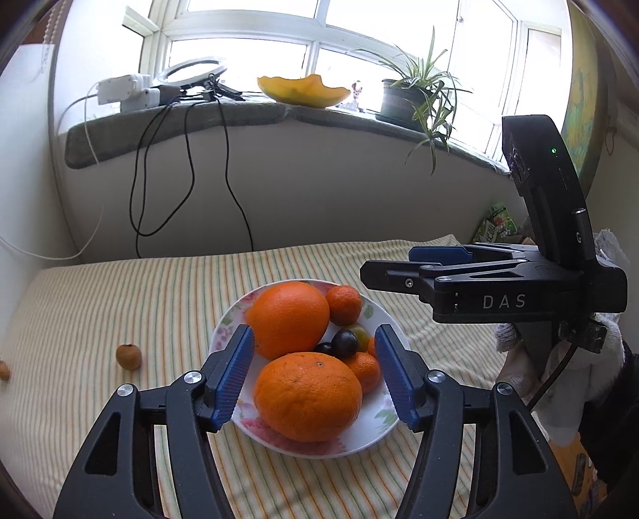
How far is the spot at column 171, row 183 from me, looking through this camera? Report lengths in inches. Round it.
14

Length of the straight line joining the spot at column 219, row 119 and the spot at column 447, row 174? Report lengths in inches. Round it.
22

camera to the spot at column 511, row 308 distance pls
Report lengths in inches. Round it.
3

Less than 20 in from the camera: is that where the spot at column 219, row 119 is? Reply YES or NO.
YES

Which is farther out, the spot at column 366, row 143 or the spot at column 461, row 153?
spot at column 461, row 153

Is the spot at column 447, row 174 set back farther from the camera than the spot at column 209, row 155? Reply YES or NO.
YES

